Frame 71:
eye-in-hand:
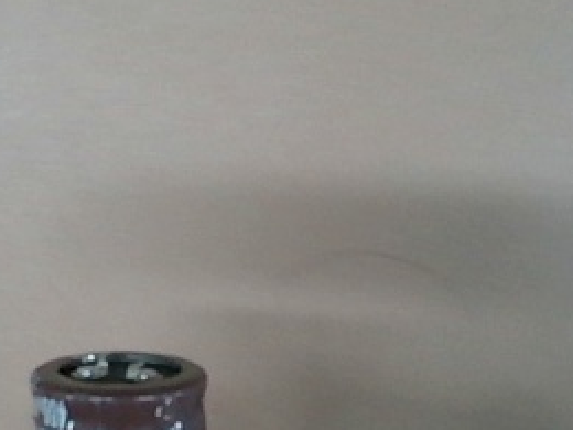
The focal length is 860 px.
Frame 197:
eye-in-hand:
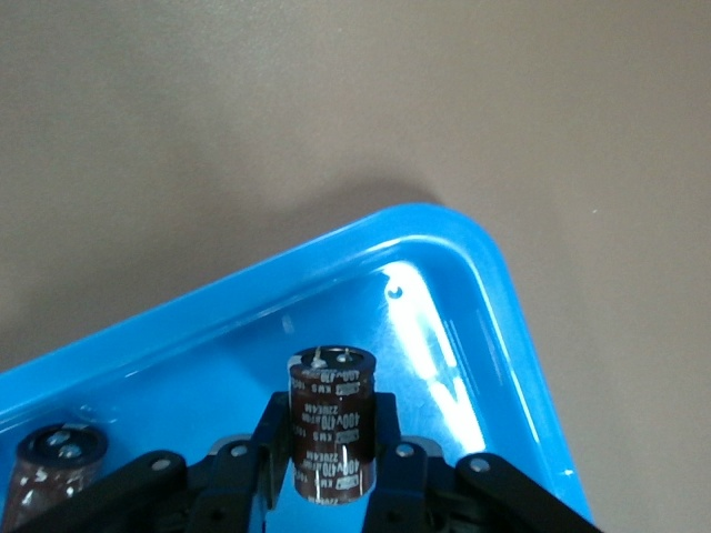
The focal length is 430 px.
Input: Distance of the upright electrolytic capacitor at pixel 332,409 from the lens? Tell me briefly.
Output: Roughly 13.6 cm.
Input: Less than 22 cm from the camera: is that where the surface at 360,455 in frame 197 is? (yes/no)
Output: yes
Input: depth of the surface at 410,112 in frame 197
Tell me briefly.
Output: Close to 17.2 cm.
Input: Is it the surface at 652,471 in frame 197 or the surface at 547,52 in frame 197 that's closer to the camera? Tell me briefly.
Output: The surface at 547,52 in frame 197 is closer to the camera.
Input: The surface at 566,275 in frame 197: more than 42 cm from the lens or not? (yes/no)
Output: no
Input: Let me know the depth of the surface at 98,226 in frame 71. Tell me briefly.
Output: Approximately 26.4 cm.
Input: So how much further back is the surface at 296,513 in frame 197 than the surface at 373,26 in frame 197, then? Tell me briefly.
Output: Looks like 3.0 cm.
